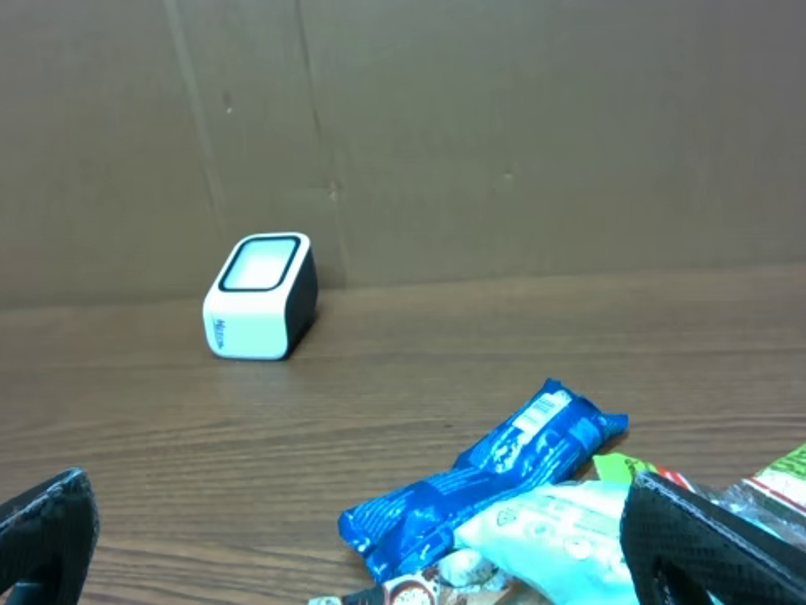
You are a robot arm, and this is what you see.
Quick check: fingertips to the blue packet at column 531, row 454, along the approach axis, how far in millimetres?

188

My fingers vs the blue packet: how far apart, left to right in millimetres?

right by 104

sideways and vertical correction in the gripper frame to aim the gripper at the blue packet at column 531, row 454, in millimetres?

right by 104, then down by 149

